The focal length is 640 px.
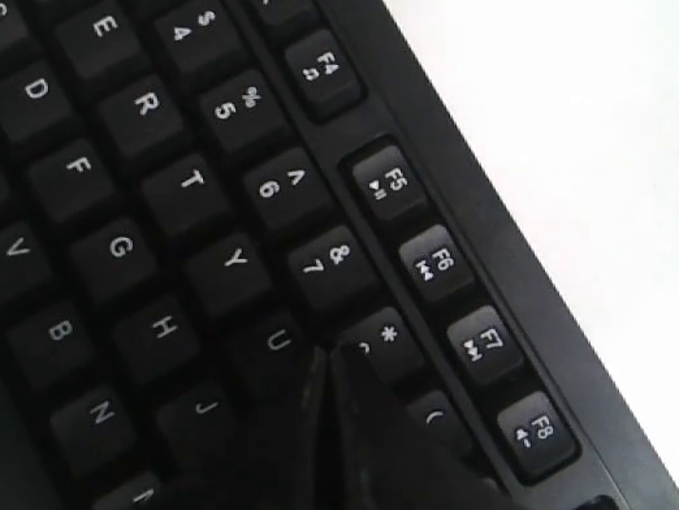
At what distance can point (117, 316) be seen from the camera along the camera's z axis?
0.13 m

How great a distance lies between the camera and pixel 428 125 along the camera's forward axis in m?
0.14

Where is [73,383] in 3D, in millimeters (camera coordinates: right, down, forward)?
(-54, 26, 129)

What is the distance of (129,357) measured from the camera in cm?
12.9

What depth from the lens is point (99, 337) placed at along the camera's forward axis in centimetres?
13.0

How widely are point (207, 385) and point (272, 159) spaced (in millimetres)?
48

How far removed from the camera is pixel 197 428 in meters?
0.13

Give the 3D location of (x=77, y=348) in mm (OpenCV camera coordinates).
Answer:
(-53, 19, 130)

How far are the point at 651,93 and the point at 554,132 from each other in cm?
2.3

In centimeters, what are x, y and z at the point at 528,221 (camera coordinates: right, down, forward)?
(4.4, -0.8, 15.1)

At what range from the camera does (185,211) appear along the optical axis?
0.434 feet

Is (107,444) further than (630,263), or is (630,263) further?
(630,263)

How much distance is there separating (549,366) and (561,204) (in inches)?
1.59

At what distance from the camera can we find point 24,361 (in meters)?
0.13

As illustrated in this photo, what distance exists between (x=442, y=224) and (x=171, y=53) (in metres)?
0.07

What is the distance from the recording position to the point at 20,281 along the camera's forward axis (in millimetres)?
131

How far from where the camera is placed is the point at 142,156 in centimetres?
13.4

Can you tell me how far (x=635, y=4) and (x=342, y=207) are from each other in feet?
0.29

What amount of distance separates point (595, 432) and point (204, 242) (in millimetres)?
88
